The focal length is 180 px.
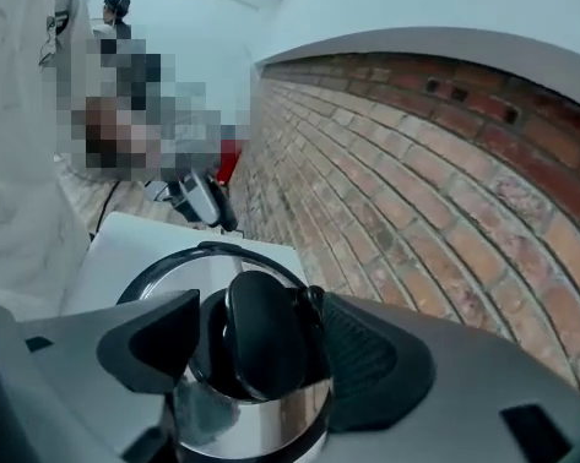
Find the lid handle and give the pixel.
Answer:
(261, 344)

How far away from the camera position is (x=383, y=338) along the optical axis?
0.057 metres

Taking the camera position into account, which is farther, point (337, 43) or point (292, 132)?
point (292, 132)

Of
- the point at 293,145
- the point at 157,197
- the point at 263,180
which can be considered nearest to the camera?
the point at 157,197

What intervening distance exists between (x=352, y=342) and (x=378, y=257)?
37.4 cm

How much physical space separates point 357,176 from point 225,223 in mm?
390

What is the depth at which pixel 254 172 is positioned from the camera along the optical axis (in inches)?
49.20

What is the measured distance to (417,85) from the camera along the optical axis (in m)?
0.335

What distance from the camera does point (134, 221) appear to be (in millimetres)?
401

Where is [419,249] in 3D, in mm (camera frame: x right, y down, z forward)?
(249, 39, 332)

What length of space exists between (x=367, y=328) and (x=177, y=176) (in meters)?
0.285

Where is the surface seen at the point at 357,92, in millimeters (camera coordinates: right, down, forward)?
(241, -448, 508)

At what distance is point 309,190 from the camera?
666 mm

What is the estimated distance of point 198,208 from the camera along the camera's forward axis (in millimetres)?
236

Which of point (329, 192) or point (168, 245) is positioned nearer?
point (168, 245)

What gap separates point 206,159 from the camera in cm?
25.7

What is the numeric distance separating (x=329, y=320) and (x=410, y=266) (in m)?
0.335

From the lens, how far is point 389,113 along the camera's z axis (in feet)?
1.345
